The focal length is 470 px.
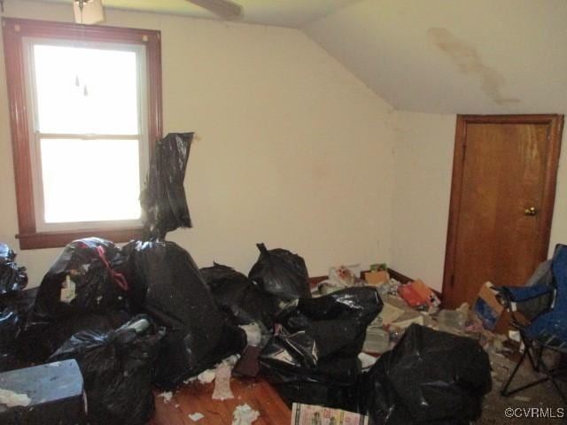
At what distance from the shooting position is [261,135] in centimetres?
360

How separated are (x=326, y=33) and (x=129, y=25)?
1350mm

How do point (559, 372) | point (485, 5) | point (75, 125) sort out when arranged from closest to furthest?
point (485, 5), point (559, 372), point (75, 125)

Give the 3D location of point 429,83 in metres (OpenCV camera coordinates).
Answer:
(1.01, -0.89, 3.23)

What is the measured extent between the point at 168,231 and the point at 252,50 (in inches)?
57.5

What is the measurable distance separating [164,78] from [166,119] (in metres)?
0.28

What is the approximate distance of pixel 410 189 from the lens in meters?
3.93

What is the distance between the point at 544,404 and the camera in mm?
2430

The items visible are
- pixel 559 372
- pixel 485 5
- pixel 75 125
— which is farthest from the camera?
pixel 75 125

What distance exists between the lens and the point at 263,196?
3.71 meters

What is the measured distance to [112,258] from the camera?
2.63m

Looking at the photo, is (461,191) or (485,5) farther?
(461,191)

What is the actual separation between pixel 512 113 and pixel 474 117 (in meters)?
0.30

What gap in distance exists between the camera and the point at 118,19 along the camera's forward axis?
307cm

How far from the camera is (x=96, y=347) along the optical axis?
79.4 inches

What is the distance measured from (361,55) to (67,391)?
2.83 meters

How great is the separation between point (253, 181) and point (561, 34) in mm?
2215

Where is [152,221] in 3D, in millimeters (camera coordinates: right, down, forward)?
(-923, 66, 3305)

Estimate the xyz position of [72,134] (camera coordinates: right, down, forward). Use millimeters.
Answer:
(-1407, -522, 3115)

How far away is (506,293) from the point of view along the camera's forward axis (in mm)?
2438

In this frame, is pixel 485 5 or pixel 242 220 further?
pixel 242 220

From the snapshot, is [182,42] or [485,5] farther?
[182,42]

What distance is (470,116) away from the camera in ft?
10.7
